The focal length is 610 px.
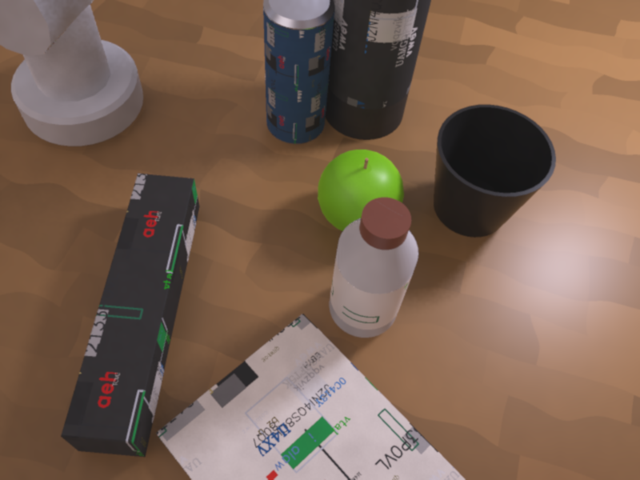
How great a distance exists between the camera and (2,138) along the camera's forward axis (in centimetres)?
53.7

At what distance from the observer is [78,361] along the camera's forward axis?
436 mm

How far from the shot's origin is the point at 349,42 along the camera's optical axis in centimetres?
47.5

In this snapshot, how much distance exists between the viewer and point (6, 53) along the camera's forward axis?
59.2 cm

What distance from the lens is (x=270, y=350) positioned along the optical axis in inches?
17.13

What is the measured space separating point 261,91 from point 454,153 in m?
0.196

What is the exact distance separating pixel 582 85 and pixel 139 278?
1.530 feet

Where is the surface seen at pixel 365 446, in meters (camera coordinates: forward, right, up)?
(0.403, 0.030, -0.136)

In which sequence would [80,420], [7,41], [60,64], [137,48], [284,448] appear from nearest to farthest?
1. [80,420]
2. [284,448]
3. [7,41]
4. [60,64]
5. [137,48]

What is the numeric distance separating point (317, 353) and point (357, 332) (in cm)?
3.5

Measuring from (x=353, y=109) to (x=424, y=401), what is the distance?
250mm

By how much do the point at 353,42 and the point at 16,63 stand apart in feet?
1.102

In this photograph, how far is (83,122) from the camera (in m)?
0.511

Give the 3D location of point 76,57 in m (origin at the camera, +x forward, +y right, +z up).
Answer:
(0.485, -0.193, 0.145)

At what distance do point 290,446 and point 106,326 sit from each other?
0.145 m

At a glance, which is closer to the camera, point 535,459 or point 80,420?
point 80,420

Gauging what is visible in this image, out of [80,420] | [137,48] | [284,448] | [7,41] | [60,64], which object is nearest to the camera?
[80,420]

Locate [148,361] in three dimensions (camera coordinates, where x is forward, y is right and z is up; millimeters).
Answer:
(397, -111, -79)

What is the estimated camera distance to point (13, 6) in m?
0.418

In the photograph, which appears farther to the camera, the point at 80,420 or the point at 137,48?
the point at 137,48

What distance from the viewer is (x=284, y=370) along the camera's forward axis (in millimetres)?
428

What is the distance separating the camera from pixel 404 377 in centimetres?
44.3
